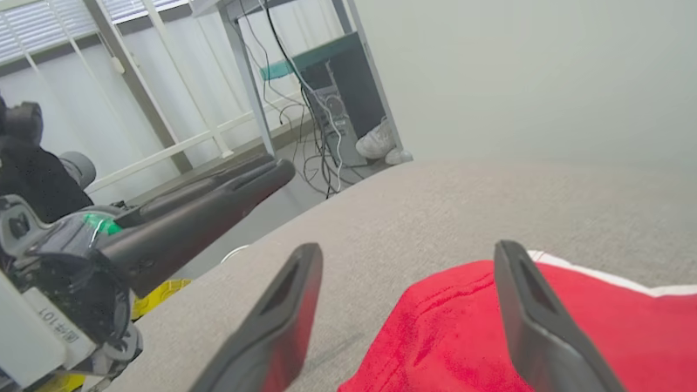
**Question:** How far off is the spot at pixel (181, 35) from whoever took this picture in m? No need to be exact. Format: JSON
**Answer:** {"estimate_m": 2.7}

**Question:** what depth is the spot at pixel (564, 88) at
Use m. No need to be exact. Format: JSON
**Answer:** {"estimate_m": 0.7}

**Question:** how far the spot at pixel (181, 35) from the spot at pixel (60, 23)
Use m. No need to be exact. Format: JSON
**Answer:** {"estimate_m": 0.6}

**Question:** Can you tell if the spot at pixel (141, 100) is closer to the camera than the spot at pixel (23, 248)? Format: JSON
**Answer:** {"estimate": false}

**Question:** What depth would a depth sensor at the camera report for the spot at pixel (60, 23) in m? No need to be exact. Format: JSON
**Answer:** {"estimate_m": 2.6}

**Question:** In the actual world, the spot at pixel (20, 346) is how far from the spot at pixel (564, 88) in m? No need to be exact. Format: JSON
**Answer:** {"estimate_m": 0.7}

